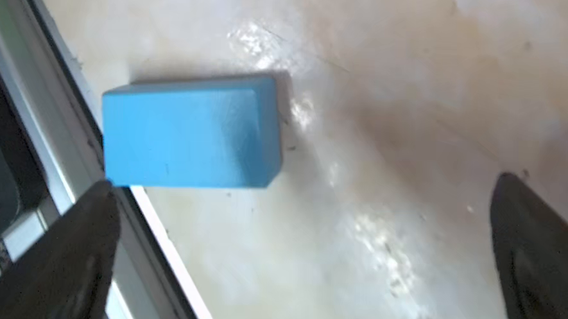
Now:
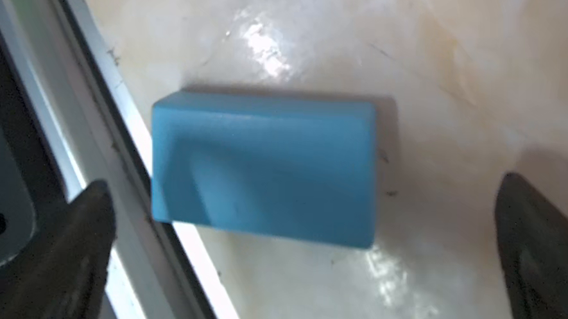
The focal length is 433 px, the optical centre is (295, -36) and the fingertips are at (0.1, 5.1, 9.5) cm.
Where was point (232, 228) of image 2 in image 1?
[169, 185]
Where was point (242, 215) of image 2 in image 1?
[174, 173]
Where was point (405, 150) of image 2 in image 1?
[298, 112]
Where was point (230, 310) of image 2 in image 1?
[180, 263]
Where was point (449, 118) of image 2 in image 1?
[329, 82]
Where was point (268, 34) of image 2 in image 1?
[192, 31]
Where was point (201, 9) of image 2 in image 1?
[142, 17]
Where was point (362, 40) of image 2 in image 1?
[262, 28]
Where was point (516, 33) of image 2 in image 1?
[373, 10]
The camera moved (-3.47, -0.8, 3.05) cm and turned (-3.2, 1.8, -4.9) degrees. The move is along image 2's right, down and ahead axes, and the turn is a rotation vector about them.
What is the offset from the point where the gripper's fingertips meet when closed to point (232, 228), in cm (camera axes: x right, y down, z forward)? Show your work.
Match in image 1: (169, 185)
Lens distortion: small
Without the rotation = (169, 185) rotated by (3.2, -1.8, 4.9) degrees = (140, 146)
Disparity in x = 140 - 232 = -92 px
Pixels from centre = 140 - 295 = -155 px
Depth = (focal length × move right - pixels from centre × move ahead) / disparity = (433 × (-3.47) - (-155) × 3.05) / (-92) = (-1502.51 - (-472.75)) / (-92) = -1029.76 / (-92) = 11.2 cm
Right of the camera ≈ -1.6 cm
Down from the camera ≈ 6.4 cm
From the fingertips = (right, down, depth) - fingertips = (-1.6, 6.4, 11.2) - (0.1, 5.1, 9.5) = (-1.7, 1.3, 1.7) cm
Between the fingers? no
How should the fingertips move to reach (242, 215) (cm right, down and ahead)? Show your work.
Match in image 1: (174, 173)
Lens distortion: small
Without the rotation = (174, 173) rotated by (3.2, -1.8, 4.9) degrees = (146, 134)
Disparity in x = 146 - 242 = -96 px
Pixels from centre = 146 - 295 = -149 px
Depth = (focal length × move right - pixels from centre × move ahead) / disparity = (433 × (-3.47) - (-149) × 3.05) / (-96) = (-1502.51 - (-454.45)) / (-96) = -1048.06 / (-96) = 10.9 cm
Right of the camera ≈ -1.4 cm
Down from the camera ≈ 5.9 cm
From the fingertips = (right, down, depth) - fingertips = (-1.4, 5.9, 10.9) - (0.1, 5.1, 9.5) = (-1.5, 0.8, 1.4) cm
Between the fingers? maybe
